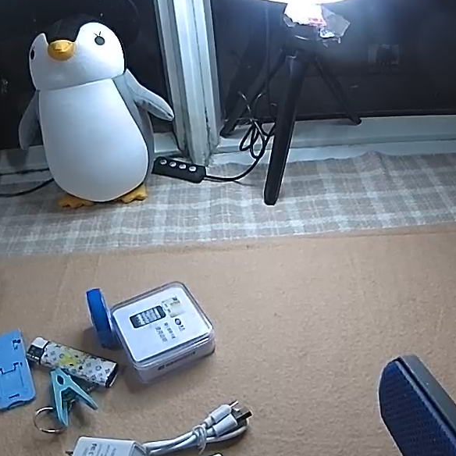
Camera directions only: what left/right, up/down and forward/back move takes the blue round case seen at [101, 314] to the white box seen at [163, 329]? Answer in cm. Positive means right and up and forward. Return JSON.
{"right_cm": 4.9, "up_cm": -1.3, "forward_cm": 0.3}
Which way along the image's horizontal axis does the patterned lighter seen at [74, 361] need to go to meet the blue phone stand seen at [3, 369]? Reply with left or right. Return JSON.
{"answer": "left"}
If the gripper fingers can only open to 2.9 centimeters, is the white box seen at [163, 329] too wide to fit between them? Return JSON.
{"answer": true}
